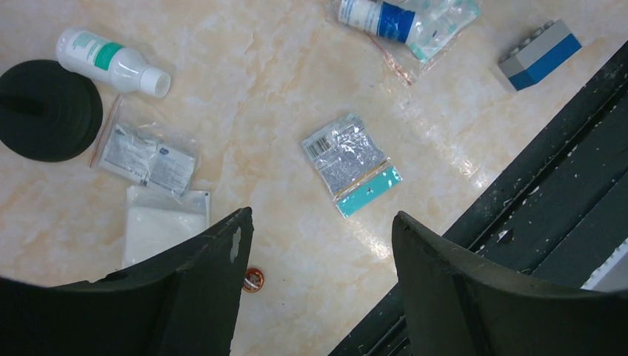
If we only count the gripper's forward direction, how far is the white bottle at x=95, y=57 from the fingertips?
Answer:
0.206 m
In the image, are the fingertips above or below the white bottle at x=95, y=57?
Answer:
below
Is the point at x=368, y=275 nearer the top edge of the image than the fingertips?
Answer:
no
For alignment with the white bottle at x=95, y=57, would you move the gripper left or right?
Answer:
left
